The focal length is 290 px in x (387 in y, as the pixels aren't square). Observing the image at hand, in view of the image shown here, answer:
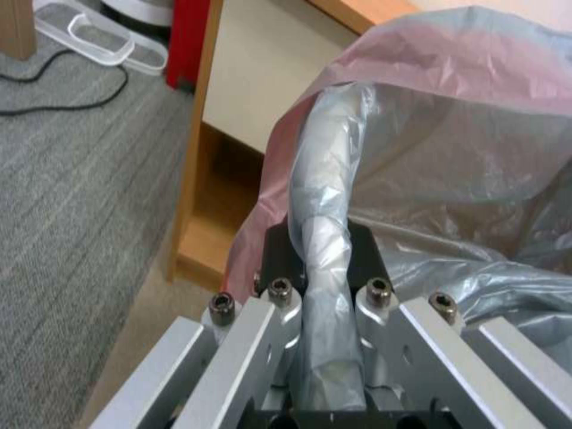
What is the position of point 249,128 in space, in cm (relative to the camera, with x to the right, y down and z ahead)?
(-4.6, -7.9, 36.2)

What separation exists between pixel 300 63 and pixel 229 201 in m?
0.345

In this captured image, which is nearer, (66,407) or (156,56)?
(66,407)

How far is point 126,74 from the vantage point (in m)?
0.799

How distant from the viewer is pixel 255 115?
351mm

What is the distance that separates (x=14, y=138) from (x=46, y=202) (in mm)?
142

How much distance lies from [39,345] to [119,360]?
0.341 ft

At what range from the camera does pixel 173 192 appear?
650 mm

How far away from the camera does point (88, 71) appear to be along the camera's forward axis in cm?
74.3

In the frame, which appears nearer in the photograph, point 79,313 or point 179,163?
point 79,313

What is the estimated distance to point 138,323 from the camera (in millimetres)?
473

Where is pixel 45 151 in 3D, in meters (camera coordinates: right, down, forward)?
(-0.477, -0.092, 0.571)

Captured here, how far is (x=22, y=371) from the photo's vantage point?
0.384m

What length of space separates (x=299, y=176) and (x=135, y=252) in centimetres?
51.2

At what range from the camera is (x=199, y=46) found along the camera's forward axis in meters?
0.805

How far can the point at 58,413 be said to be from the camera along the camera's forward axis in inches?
14.77

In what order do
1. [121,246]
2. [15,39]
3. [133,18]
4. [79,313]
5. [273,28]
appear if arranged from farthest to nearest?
[133,18], [15,39], [121,246], [79,313], [273,28]

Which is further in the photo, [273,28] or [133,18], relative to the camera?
[133,18]

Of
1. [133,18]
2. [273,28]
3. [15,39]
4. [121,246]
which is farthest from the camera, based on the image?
[133,18]

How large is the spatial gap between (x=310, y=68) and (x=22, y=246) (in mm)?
500

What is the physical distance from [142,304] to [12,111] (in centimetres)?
42.6

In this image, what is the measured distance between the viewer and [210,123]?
14.32 inches

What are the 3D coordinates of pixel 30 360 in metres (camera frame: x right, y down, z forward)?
(-0.349, 0.150, 0.393)
